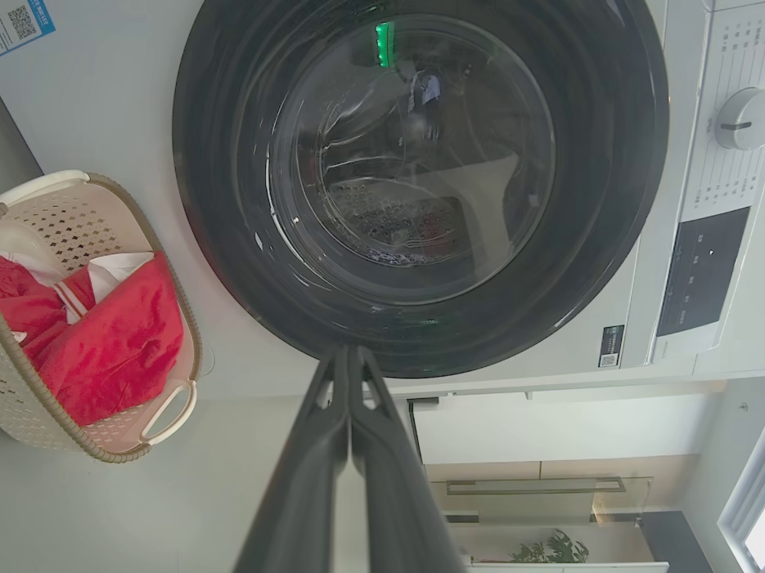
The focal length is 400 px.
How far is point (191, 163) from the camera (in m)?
0.380
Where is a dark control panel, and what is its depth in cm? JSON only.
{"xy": [704, 269], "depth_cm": 41.4}
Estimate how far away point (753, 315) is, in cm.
48.4
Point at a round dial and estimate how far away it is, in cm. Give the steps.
Position in the image: (747, 119)
Edge pixels: (744, 151), (753, 87)
Span in the image = sqrt((753 - 744)**2 + (151 - 87)**2) = 65 px
True span ~ 5.2 cm
Distance = focal length * true span / span in the image = 400 * 5.2 / 65 = 32.0 cm
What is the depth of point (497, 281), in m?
0.445
